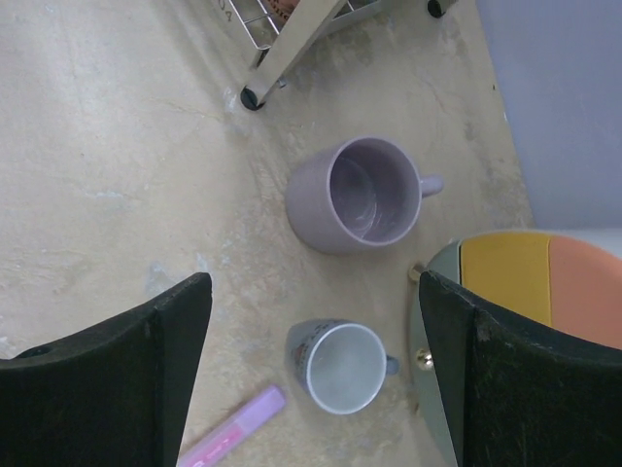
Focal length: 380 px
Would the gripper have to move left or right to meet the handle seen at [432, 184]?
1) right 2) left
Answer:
1
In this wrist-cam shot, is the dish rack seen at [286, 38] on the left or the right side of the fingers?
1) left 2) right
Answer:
1
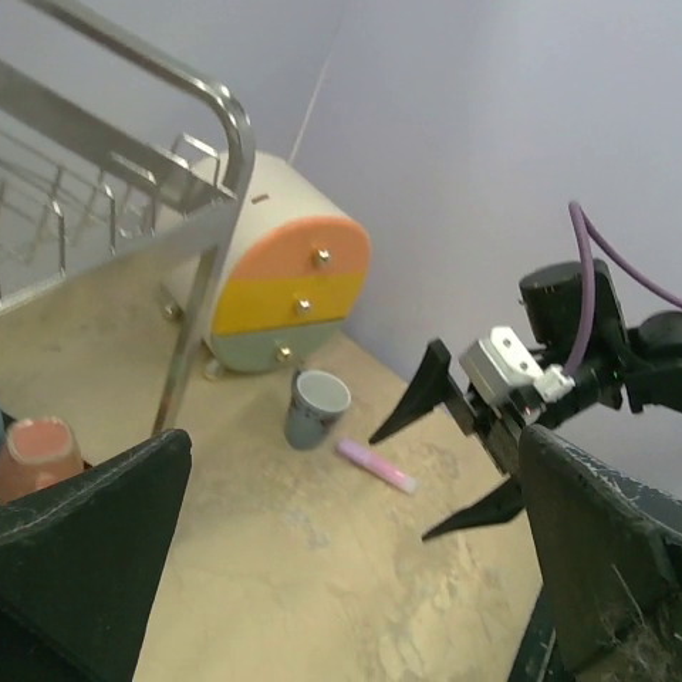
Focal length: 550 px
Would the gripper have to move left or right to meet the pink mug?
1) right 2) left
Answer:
2
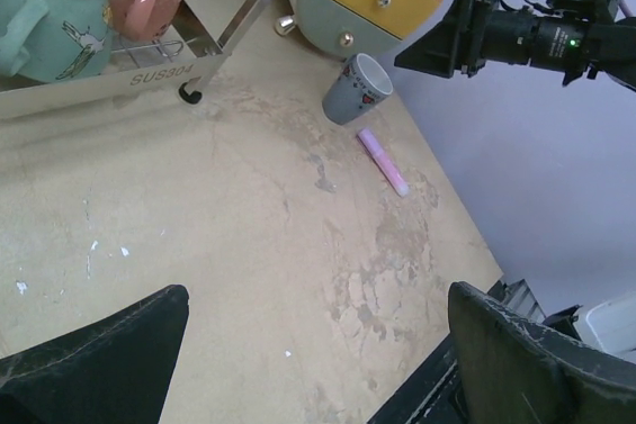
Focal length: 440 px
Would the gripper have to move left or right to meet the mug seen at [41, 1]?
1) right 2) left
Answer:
2
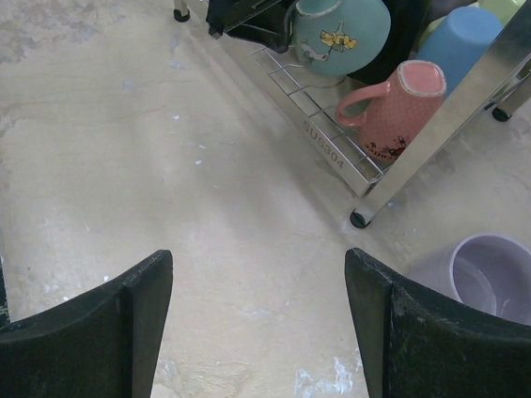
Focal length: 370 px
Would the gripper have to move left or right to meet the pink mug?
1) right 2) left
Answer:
1
